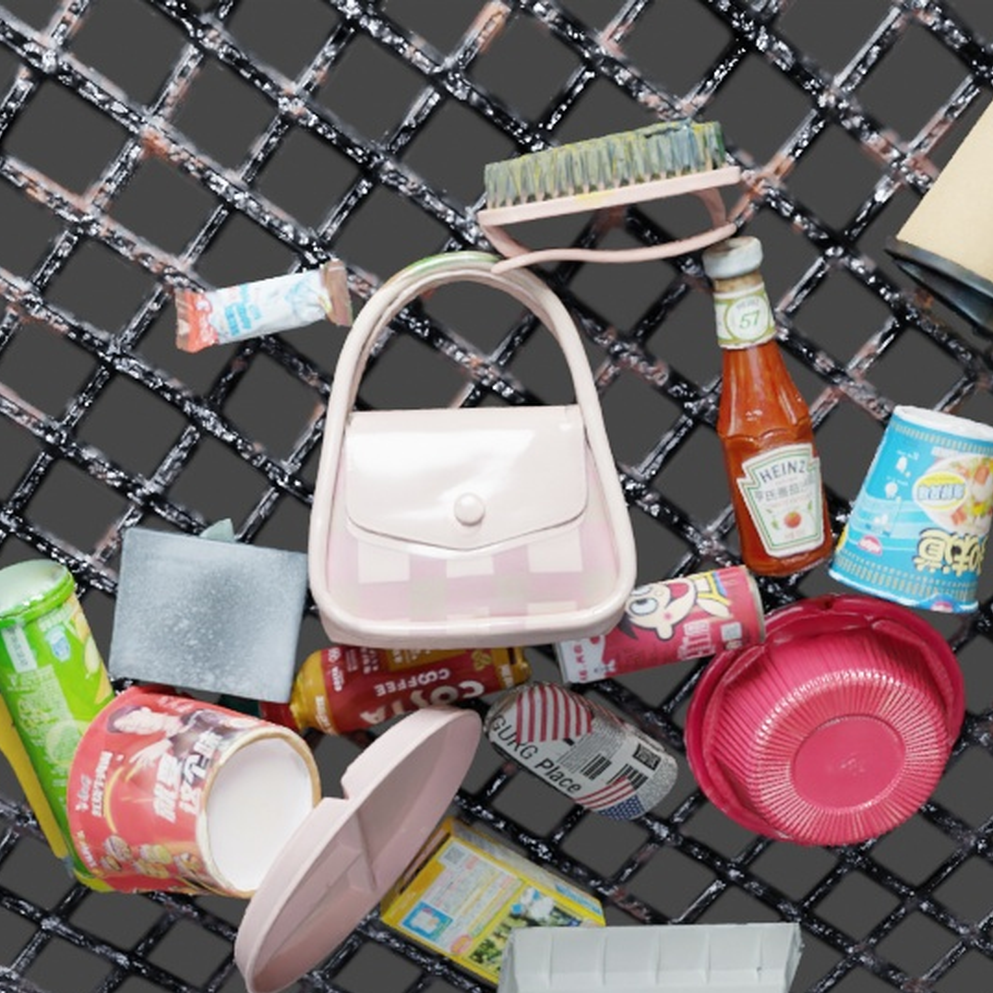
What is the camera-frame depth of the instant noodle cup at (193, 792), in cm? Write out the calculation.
Edge pixels: (66, 795), (320, 795)
True size across the view ≈ 16.1 cm
Apparent size = 320 - 66 = 254 px
Focal length ≈ 1690 px
Distance from the camera = focal length * true size / apparent size = 1690 * 16.1 / 254 = 107.1 cm
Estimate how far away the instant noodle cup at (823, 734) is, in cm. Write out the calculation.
Edge pixels: (686, 719), (963, 719)
True size across the view ≈ 18.6 cm
Apparent size = 963 - 686 = 277 px
Distance from the camera = focal length * true size / apparent size = 1690 * 18.6 / 277 = 113.5 cm
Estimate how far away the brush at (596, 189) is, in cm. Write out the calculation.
Edge pixels: (480, 230), (744, 172)
True size across the view ≈ 15.4 cm
Apparent size = sqrt((744 - 480)^2 + (230 - 172)^2) = 270 px
Distance from the camera = focal length * true size / apparent size = 1690 * 15.4 / 270 = 96.4 cm
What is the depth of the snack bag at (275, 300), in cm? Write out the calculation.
Edge pixels: (176, 322), (349, 290)
True size across the view ≈ 10.3 cm
Apparent size = sqrt((349 - 176)^2 + (322 - 290)^2) = 176 px
Distance from the camera = focal length * true size / apparent size = 1690 * 10.3 / 176 = 98.9 cm
